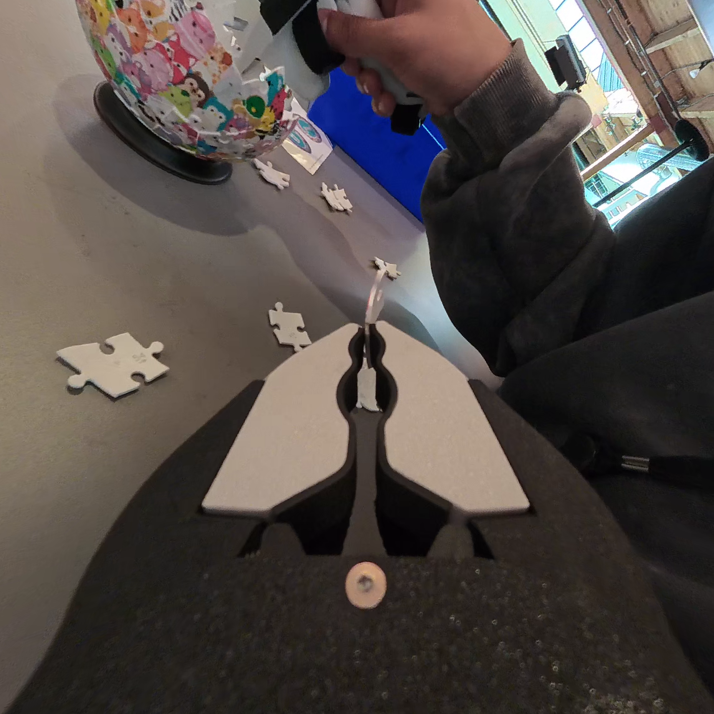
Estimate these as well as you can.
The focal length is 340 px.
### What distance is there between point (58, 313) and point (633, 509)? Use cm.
approx 33.4 cm

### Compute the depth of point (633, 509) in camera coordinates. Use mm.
Somewhere near 210 mm.

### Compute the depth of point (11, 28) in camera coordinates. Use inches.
I'd say 8.2 in.

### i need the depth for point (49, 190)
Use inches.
The camera is 7.0 in from point (49, 190).

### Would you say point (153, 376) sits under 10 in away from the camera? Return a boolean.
true

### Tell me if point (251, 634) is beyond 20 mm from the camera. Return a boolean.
true

